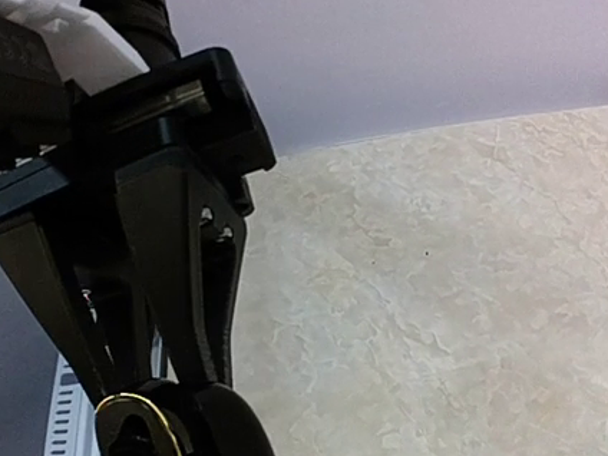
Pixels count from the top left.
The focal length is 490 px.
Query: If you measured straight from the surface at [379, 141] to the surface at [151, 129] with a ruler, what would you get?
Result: around 543 millimetres
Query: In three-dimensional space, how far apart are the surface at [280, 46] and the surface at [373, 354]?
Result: around 383 millimetres
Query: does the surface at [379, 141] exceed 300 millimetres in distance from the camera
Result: yes
